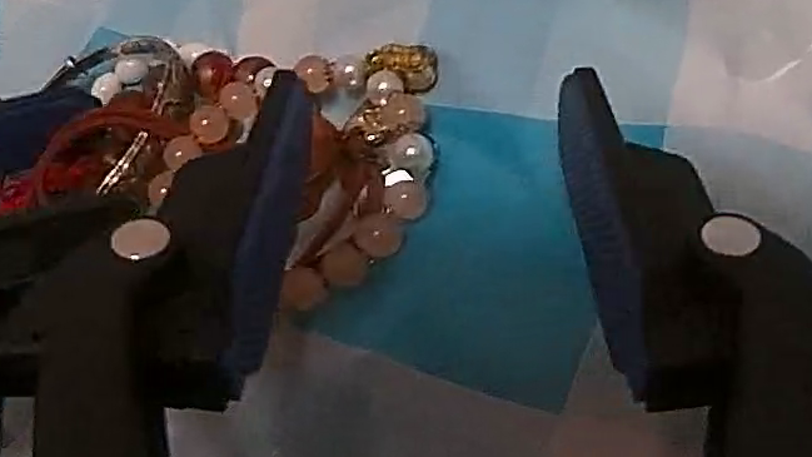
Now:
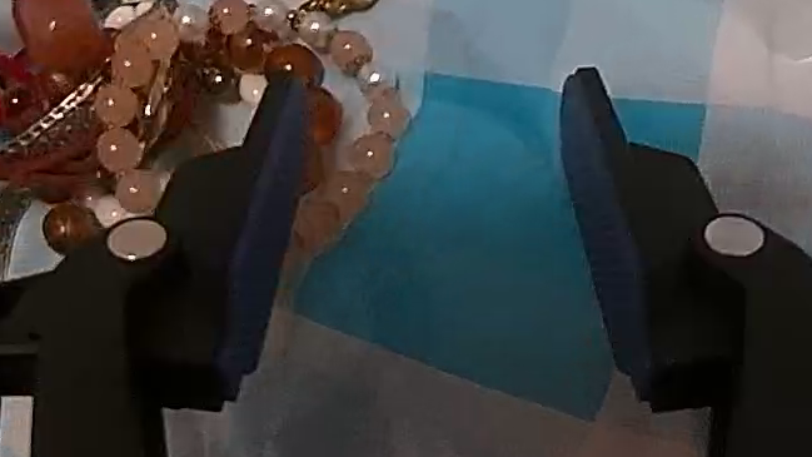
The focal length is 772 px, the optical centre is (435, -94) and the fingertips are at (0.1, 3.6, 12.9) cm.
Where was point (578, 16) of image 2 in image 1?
[554, 48]
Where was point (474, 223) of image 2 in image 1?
[462, 242]
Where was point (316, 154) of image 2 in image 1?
[317, 183]
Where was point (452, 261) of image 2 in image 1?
[443, 275]
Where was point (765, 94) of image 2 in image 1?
[725, 115]
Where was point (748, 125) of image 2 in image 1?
[709, 145]
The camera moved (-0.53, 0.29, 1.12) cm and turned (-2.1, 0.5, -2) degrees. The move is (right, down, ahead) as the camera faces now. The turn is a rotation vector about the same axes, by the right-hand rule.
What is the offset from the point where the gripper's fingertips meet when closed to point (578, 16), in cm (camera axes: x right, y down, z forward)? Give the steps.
In image 1: (554, 48)
Lens distortion: small
Without the rotation = (554, 48) rotated by (2.1, -0.5, 2) degrees = (542, 23)
Shift in x = 542 - 578 = -36 px
Pixels from centre = 542 - 435 = 107 px
Depth = (focal length × move right - pixels from centre × move ahead) / shift = (772 × (-0.53) - 107 × 1.12) / (-36) = (-409.16 - 119.84) / (-36) = -529 / (-36) = 14.7 cm
Right of the camera = (x - centre x) × depth / focal length = (578 - 435) × 14.7 / 772 = 2.7 cm
Down from the camera = (y - centre y) × depth / focal length = (16 - (-94)) × 14.7 / 772 = 2.1 cm
From the fingertips = (right, down, depth) - fingertips = (2.7, 2.1, 14.7) - (0.1, 3.6, 12.9) = (2.6, -1.5, 1.8) cm
If I closed now, would that point be between the fingertips? no
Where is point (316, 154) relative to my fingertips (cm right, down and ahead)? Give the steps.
In image 1: (317, 183)
Lens distortion: too large to triangulate
Estimated depth ≈ 13.8 cm
Right of the camera ≈ -2.2 cm
Down from the camera ≈ 4.6 cm
From the fingertips = (right, down, depth) - fingertips = (-2.2, 4.6, 13.8) - (0.1, 3.6, 12.9) = (-2.3, 1.0, 0.9) cm
If I closed now, would that point be between the fingertips? maybe
